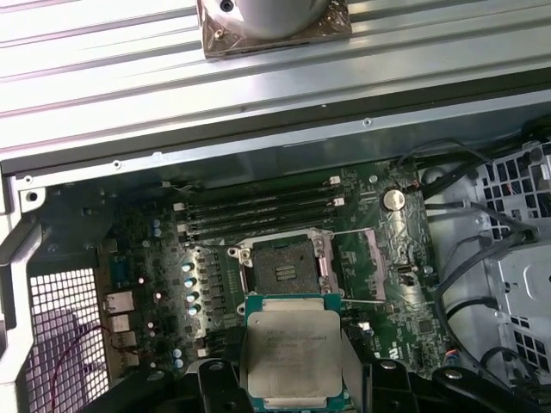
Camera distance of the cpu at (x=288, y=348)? Roughly 15.6 centimeters.
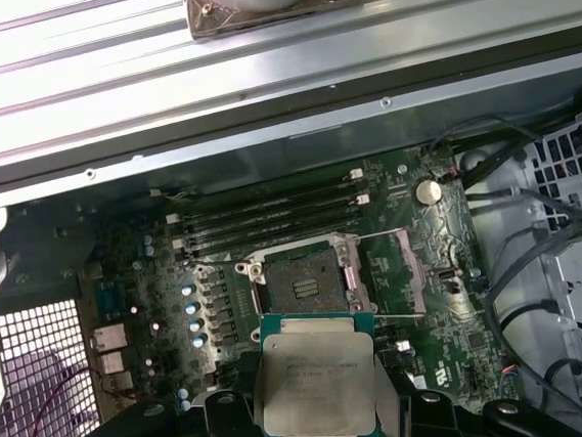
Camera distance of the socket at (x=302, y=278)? Roughly 32.3 centimeters.
